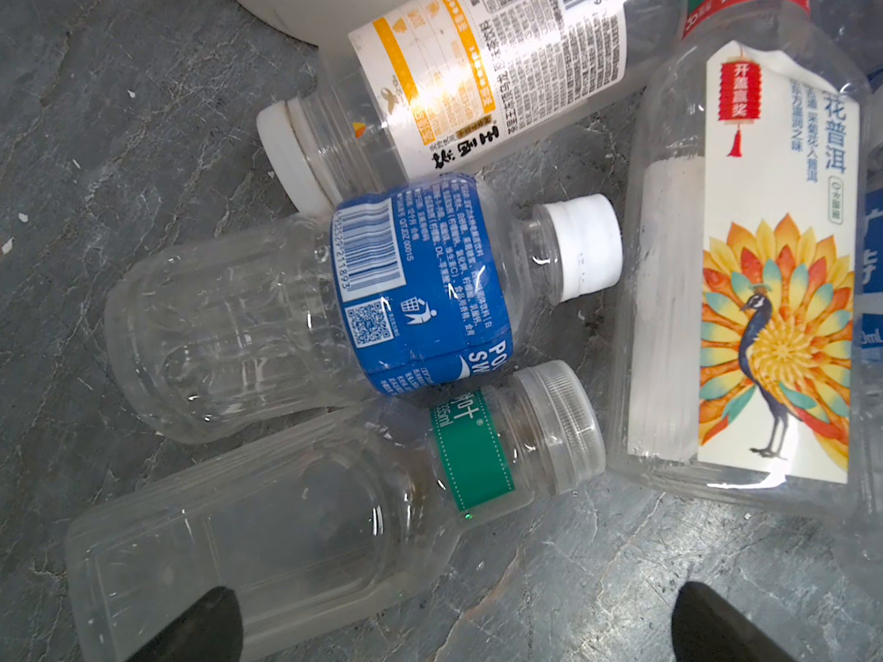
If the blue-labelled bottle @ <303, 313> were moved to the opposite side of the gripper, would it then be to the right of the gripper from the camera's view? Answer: yes
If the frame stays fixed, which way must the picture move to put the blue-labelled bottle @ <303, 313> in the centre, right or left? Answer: right
